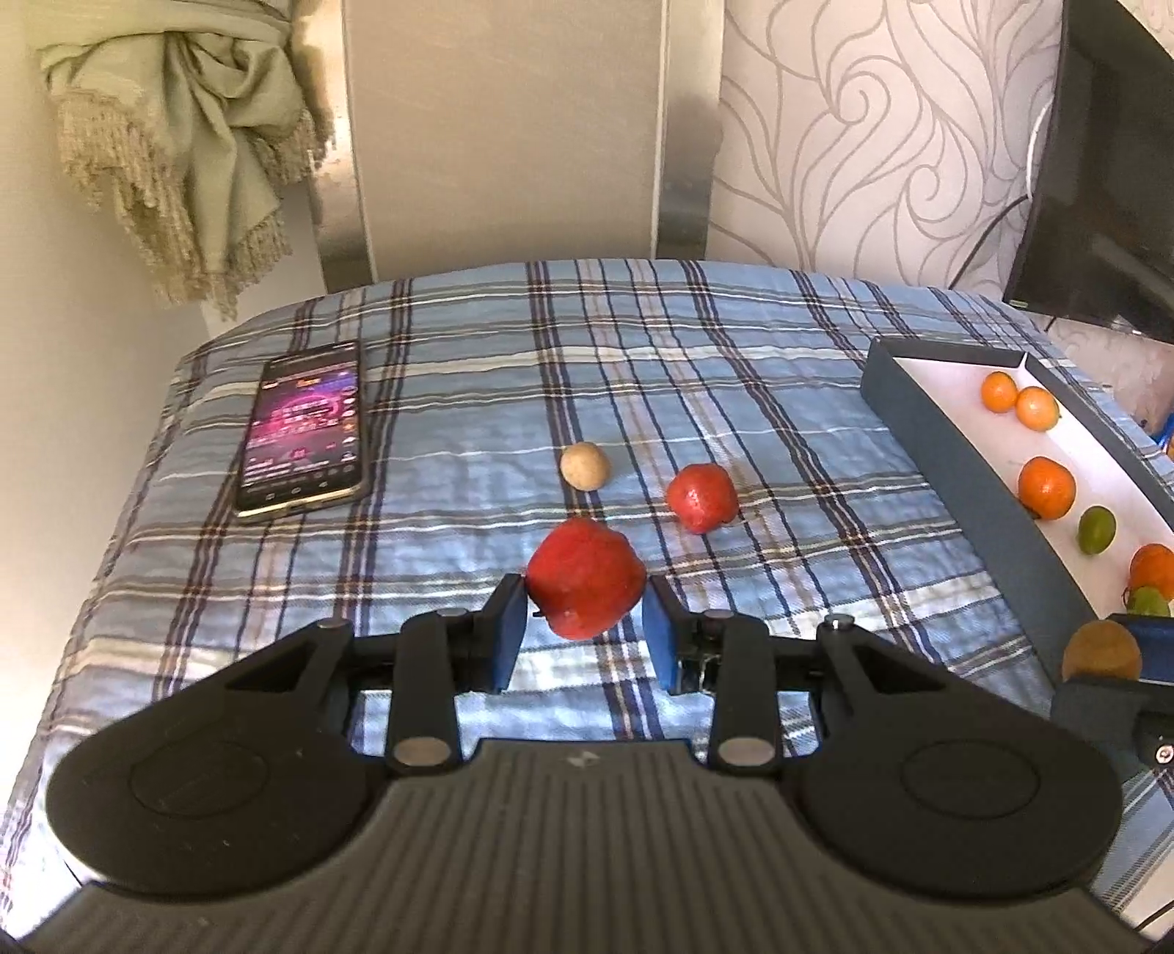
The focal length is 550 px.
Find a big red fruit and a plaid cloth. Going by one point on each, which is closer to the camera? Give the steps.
Big red fruit: at (585, 574), depth: about 14.2 cm
Plaid cloth: at (674, 365), depth: about 35.7 cm
Comparison: 14.2 < 35.7
Closer to the camera: big red fruit
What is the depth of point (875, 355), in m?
0.31
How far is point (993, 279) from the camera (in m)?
0.62
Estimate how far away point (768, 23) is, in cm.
40.8
